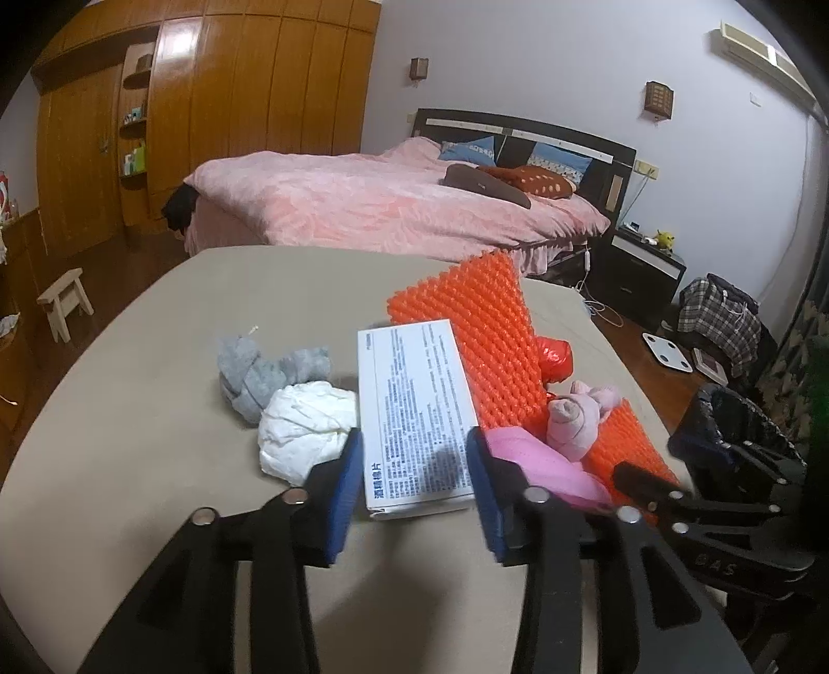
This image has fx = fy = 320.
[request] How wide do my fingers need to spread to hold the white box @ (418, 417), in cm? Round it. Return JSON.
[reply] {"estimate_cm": 5}
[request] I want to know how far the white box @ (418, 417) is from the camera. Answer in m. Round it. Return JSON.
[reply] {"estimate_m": 0.14}
